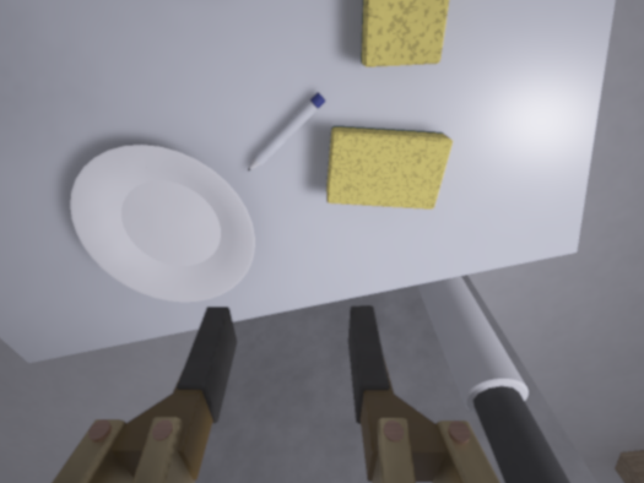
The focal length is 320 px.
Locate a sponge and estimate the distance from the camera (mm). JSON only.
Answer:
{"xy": [387, 167], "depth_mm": 290}

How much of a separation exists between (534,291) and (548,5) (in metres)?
1.603

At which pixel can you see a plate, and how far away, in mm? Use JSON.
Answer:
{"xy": [162, 223], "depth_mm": 345}

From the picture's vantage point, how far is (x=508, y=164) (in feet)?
1.043

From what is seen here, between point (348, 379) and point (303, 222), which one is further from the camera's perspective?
point (348, 379)

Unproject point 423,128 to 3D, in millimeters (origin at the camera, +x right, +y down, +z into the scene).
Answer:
(92, -104, 298)

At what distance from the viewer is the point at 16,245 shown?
0.363m

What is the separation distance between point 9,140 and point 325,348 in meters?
0.688

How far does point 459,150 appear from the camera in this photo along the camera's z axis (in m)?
0.310

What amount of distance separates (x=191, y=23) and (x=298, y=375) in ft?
2.292

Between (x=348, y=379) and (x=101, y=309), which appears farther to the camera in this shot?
(x=348, y=379)

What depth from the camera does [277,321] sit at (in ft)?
3.022

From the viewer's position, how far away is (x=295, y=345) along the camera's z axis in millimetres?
833

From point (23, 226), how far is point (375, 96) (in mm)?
401

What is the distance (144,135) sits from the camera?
29.8 cm

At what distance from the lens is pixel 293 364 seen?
0.783 metres

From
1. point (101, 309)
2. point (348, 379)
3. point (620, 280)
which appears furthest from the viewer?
point (620, 280)

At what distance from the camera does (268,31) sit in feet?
0.841

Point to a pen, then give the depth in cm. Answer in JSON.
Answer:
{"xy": [288, 130], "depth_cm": 28.7}

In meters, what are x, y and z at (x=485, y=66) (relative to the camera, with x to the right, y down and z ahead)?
(0.135, -0.145, 0.273)
